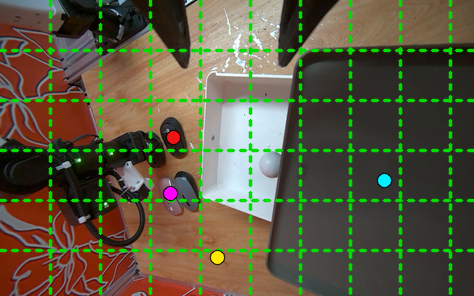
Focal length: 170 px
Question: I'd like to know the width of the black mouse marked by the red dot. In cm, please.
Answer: About 6.0 cm

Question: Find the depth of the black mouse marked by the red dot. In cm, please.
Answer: About 43.2 cm

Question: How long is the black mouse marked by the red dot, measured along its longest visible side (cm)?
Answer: About 10.4 cm

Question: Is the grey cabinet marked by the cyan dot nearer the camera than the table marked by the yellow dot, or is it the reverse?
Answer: The grey cabinet

